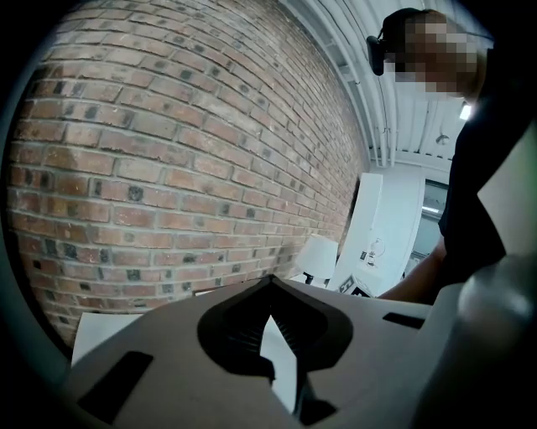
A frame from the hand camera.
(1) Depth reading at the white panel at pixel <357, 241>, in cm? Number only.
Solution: 133.7
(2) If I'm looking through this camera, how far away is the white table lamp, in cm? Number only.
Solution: 56.2
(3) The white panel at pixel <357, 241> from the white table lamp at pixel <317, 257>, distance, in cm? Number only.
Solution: 115.5
